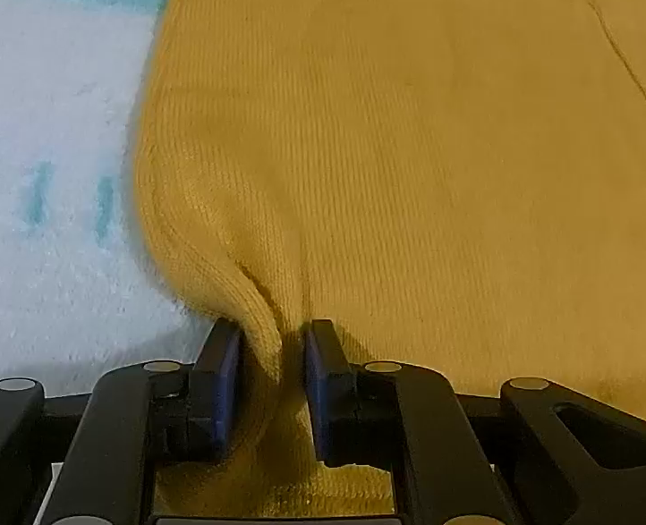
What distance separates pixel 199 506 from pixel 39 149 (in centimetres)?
9.4

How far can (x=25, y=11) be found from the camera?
0.176 metres

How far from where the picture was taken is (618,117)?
22.3 centimetres

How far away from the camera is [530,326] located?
159 mm

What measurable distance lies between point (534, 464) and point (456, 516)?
22mm

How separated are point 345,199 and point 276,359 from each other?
5.1cm

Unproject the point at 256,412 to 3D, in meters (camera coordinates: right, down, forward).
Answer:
(-0.013, 0.030, 0.129)

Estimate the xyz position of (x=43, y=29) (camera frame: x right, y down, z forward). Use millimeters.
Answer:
(-82, -67, 174)

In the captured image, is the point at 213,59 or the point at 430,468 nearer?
the point at 430,468

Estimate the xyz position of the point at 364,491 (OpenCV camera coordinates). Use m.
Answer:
(0.009, 0.046, 0.129)

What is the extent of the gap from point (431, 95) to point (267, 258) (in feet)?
0.274

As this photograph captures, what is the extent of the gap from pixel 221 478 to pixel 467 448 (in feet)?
0.194

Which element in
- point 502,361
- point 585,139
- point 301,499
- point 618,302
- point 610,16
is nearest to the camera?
point 301,499

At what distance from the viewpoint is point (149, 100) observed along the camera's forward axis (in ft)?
0.549

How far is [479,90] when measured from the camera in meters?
0.207

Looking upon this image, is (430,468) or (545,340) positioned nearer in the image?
(430,468)

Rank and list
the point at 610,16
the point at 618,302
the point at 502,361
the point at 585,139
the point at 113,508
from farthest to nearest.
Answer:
the point at 610,16
the point at 585,139
the point at 618,302
the point at 502,361
the point at 113,508

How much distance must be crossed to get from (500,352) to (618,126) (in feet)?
0.379

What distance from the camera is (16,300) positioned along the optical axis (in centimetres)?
13.3

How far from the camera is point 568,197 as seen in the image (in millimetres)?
192

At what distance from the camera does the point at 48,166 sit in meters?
0.151

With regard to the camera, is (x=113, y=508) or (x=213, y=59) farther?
(x=213, y=59)

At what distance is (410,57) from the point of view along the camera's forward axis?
20.5cm
